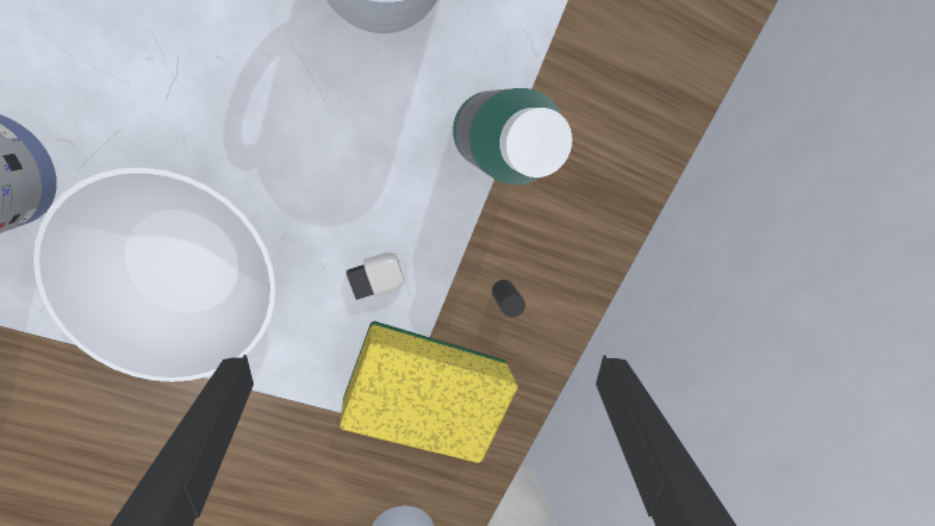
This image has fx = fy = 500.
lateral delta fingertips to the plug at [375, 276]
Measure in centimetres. Just about 3.4 cm to the left.
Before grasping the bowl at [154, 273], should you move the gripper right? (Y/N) N.
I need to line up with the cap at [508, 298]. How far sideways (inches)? It comes to 2.2 in to the right.
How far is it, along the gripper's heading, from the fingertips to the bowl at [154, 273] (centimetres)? Still 18.6 cm.
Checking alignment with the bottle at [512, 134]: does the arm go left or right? Confirmed: right.
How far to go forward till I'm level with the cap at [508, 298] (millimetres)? Looks like 178 mm.
